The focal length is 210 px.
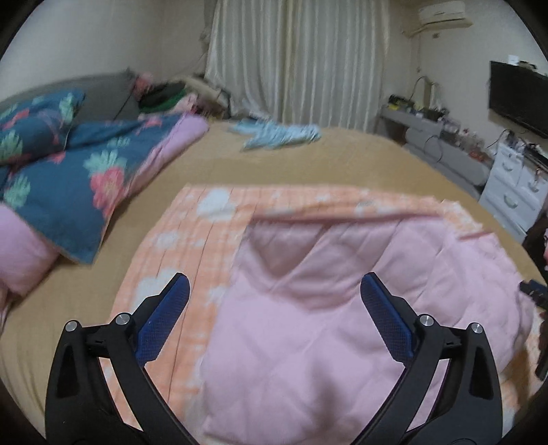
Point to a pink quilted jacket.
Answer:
(328, 308)

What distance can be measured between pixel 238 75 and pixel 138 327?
103.88 inches

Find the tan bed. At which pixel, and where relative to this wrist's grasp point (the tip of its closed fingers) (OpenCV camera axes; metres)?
[308, 164], offset (0.131, -0.238, 0.649)

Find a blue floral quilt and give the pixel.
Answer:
(68, 178)

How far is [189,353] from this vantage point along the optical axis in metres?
0.217

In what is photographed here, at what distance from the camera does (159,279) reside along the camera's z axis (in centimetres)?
32.2

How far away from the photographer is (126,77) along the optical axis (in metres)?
1.185

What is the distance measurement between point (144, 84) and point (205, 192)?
5.370ft

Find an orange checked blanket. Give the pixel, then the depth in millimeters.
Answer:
(191,246), 394 millimeters

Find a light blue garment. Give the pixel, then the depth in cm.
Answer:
(277, 135), 99.1 cm

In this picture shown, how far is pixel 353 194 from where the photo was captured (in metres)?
0.562

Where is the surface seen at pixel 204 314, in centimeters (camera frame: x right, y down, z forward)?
(-10.2, 14.1, 27.5)

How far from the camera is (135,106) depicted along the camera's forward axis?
1.358m

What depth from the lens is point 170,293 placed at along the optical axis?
8.9 centimetres

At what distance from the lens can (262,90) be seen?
2161mm

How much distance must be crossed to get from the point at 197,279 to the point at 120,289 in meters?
0.155

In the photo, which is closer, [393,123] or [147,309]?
[147,309]

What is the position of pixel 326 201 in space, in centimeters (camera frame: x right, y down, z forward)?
(13.8, -4.6, 54.4)

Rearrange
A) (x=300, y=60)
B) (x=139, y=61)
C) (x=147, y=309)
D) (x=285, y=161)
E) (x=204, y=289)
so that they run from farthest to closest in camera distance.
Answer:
(x=300, y=60), (x=139, y=61), (x=285, y=161), (x=204, y=289), (x=147, y=309)

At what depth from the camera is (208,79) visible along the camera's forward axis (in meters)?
1.959

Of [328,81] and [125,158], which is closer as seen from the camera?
[125,158]

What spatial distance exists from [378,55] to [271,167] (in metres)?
2.565
